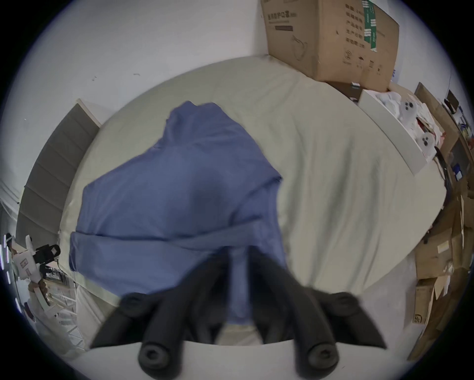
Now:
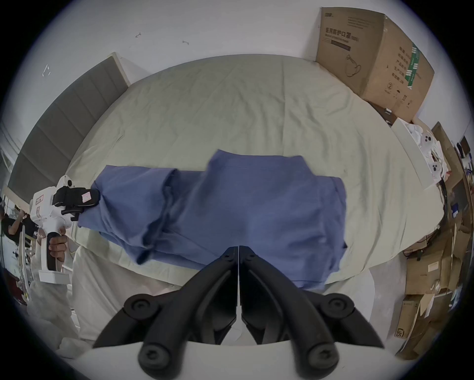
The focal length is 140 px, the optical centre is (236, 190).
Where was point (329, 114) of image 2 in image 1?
[257, 120]
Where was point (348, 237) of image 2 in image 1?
hidden
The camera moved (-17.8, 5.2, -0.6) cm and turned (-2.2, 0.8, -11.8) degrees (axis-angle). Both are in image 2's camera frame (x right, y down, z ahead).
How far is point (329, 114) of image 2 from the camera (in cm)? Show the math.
Match in image 1: (257, 120)
Lens distortion: too large to triangulate
Estimated depth ~ 29.3 cm
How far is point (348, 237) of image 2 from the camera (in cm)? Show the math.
Match in image 1: hidden, so can't triangulate
Estimated depth ~ 16.8 cm
